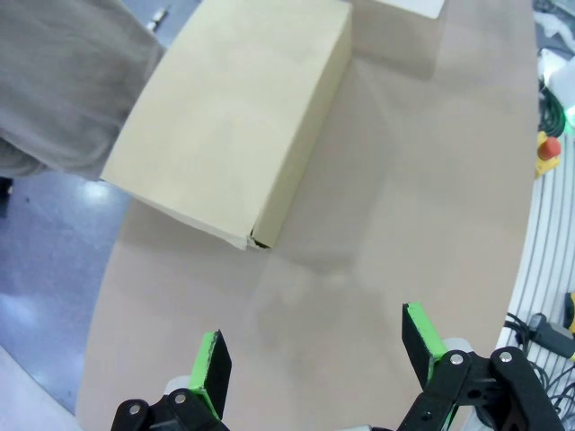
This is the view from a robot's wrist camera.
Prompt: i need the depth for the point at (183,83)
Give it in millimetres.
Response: It's 354 mm away.

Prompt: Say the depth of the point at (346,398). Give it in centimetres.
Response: 40 cm.

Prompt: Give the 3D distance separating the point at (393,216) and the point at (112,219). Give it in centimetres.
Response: Approximately 142 cm.

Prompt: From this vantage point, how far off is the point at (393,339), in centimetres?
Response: About 41 cm from the camera.

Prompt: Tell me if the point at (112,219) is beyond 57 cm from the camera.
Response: Yes

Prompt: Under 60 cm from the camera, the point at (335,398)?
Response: Yes

